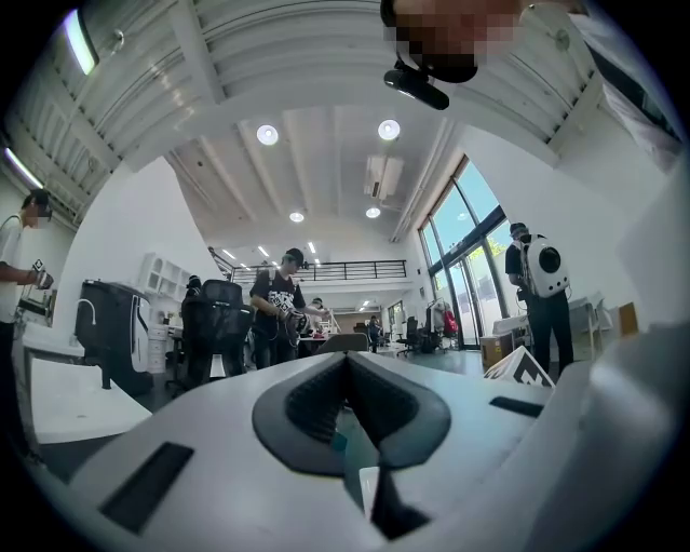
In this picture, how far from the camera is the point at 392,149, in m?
Approx. 4.146 m.

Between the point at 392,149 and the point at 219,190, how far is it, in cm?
Approx. 687.2 cm.

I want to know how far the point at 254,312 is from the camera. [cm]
Approx. 118.6 cm.

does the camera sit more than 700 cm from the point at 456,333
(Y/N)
N.

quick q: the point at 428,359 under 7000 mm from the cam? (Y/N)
Y.

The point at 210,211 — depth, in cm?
Approx. 640.5 cm.

